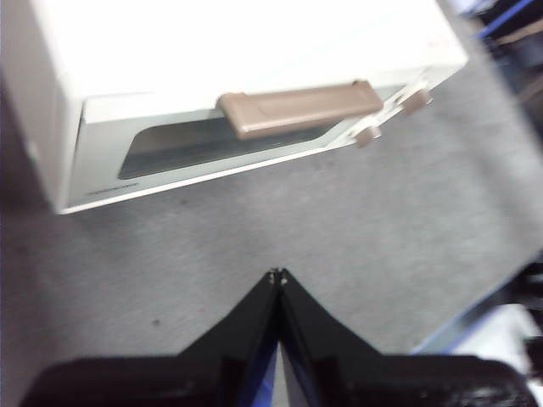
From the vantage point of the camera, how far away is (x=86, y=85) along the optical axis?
6.95 inches

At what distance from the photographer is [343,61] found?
0.275 m

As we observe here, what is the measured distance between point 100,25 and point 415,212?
0.496 meters

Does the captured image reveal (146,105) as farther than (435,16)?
No

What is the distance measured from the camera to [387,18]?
32.6 centimetres

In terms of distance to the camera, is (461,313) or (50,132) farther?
(461,313)

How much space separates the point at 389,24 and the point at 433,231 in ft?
1.149

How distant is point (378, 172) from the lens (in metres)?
0.568

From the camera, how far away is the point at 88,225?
0.350 m

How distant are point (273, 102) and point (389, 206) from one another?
355 millimetres

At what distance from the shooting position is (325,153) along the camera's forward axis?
0.530 meters

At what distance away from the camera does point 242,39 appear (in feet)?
0.759

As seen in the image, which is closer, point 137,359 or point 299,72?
point 137,359

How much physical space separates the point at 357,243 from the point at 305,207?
0.085 metres

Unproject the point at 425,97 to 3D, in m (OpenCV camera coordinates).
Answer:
(0.147, -0.106, 0.386)

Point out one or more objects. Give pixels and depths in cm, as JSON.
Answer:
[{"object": "oven", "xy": [212, 52], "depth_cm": 21.7}]

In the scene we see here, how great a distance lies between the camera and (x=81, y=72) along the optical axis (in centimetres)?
17.6

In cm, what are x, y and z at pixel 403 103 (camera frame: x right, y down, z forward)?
(13.1, -10.5, 40.4)
